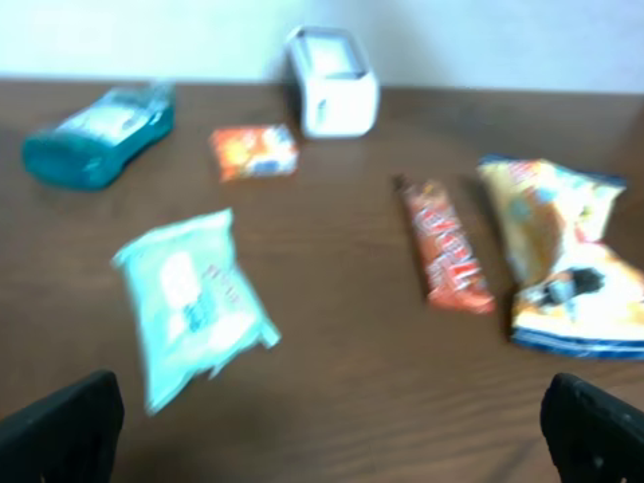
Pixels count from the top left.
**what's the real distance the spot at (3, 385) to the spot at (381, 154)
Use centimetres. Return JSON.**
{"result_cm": 41.0}

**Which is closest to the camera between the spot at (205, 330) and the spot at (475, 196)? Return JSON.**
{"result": "spot at (205, 330)"}

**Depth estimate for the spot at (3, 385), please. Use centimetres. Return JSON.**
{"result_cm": 24.1}

